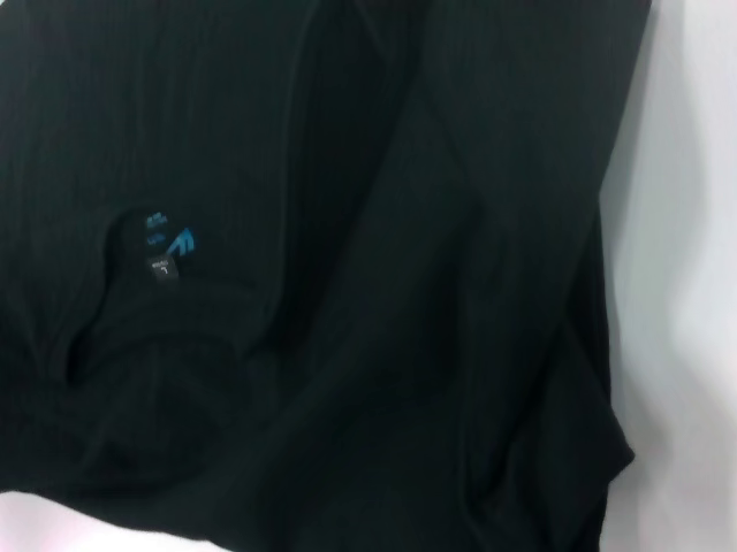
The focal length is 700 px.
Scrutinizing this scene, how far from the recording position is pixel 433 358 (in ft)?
0.987

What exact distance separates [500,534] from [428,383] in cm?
6.7

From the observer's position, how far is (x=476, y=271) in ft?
0.981

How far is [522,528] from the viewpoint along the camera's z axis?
28.1 centimetres

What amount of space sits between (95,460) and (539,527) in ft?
0.736

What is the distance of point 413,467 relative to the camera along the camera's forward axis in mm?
301

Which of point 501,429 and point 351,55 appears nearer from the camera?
point 501,429

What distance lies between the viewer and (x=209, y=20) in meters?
0.373

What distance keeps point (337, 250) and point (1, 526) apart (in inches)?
12.22

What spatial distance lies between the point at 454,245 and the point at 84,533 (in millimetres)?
268

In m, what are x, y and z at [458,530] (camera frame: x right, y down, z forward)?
(0.034, 0.104, 0.289)

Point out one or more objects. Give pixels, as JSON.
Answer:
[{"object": "shirt", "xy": [403, 289]}]

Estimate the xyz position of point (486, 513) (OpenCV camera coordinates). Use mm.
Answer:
(45, 96, 287)

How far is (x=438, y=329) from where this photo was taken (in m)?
0.299

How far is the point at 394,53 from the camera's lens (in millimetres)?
316

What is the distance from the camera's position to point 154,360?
363 mm

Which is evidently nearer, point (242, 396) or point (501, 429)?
point (501, 429)
